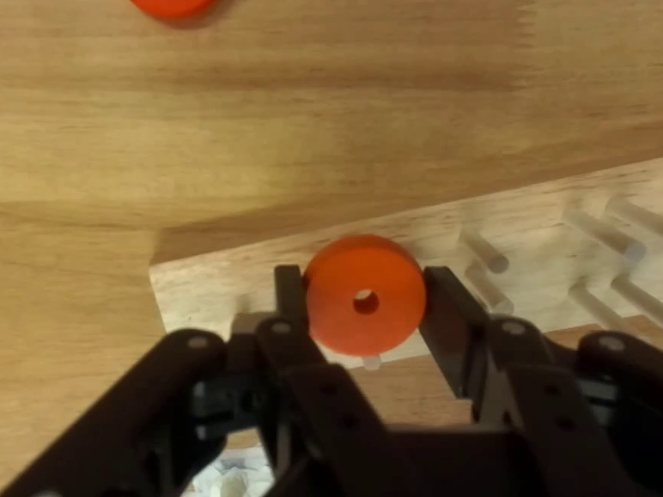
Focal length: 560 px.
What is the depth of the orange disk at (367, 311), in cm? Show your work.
True size ≈ 3.4 cm
Opposite edges: (359, 236), (373, 355)
Size in the image = √((373 - 359)² + (355 - 236)²) = 120 px
Distance from the camera = focal length · true size / size in the image = 560 · 3.4 / 120 = 15.9 cm
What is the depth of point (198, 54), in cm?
17.7
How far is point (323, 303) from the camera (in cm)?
15.8
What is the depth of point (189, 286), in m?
0.190
